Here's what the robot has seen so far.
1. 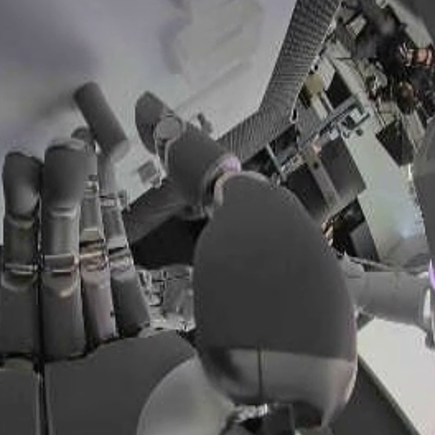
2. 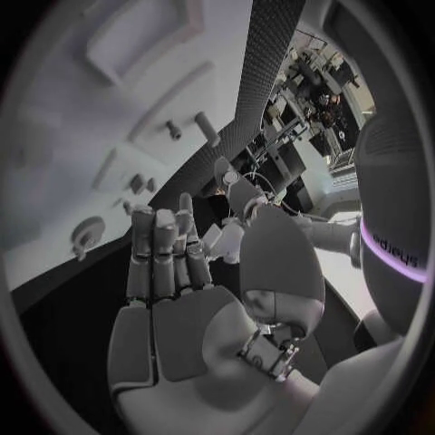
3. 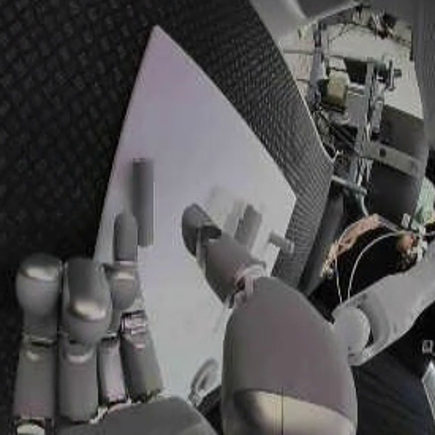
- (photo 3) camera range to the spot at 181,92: 16.3 cm
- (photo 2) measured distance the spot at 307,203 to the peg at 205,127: 393.3 cm
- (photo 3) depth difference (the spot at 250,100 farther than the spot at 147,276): 6.5 cm
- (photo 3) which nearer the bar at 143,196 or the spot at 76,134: the spot at 76,134
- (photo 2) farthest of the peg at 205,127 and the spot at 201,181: the spot at 201,181
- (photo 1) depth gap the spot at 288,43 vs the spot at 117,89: 11.7 cm
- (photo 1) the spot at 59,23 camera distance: 6.7 cm
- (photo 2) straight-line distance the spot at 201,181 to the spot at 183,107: 42.3 cm
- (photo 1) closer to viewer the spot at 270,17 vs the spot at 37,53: the spot at 37,53
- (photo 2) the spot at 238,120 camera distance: 27.8 cm
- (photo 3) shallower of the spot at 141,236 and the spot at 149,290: the spot at 141,236
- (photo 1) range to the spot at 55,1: 5.7 cm
